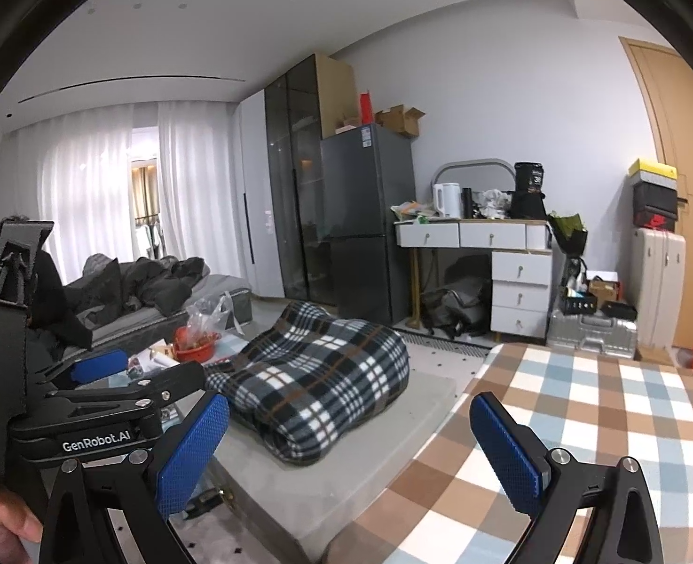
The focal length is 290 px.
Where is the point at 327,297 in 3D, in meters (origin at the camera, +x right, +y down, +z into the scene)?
(-0.141, 0.116, 2.222)

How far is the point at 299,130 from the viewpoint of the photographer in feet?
6.715

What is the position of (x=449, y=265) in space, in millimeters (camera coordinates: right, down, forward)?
(682, -116, 1863)

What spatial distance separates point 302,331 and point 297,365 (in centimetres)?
7.7

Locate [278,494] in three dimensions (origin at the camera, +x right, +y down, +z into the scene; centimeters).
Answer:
(-6.7, 20.2, 22.1)

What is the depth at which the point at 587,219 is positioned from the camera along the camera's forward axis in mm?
1247

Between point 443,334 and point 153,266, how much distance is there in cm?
169.4

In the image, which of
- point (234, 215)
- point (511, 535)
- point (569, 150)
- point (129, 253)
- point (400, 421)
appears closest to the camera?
point (511, 535)

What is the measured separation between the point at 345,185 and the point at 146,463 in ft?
6.108

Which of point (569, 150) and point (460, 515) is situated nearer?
point (460, 515)

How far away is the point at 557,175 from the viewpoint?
51.81 inches

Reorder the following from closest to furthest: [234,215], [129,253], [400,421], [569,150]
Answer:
1. [400,421]
2. [569,150]
3. [129,253]
4. [234,215]

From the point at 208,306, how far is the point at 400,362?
2.114 feet

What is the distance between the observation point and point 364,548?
0.618ft

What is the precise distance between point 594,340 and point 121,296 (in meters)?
2.226

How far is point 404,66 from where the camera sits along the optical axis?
175.5 centimetres

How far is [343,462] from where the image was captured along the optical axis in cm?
26.6

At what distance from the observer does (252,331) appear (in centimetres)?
131.2

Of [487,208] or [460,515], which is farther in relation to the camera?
[487,208]

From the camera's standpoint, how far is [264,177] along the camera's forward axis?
2.397 meters

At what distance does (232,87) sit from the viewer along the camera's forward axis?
2.201 metres

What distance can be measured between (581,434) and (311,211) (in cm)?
210.4

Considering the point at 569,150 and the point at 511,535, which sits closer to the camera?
the point at 511,535
